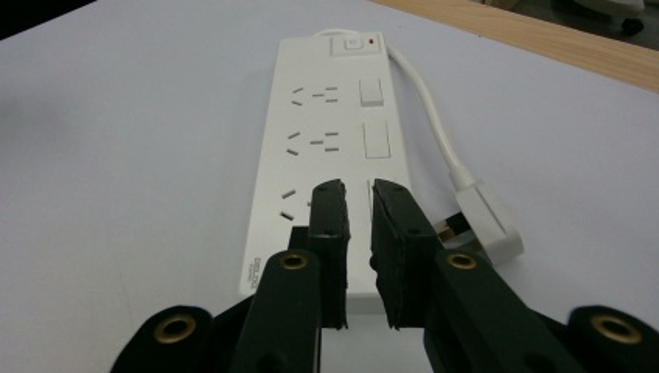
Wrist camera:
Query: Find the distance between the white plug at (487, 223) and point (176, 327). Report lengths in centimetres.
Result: 13.8 cm
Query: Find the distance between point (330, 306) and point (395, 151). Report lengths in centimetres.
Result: 13.0 cm
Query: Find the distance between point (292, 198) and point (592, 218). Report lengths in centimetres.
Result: 16.8 cm
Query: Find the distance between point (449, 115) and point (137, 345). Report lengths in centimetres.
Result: 23.8 cm
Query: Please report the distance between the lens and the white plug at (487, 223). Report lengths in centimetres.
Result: 15.4 cm
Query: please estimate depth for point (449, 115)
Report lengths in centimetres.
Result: 24.5 cm
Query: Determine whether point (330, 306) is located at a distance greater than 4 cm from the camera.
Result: Yes
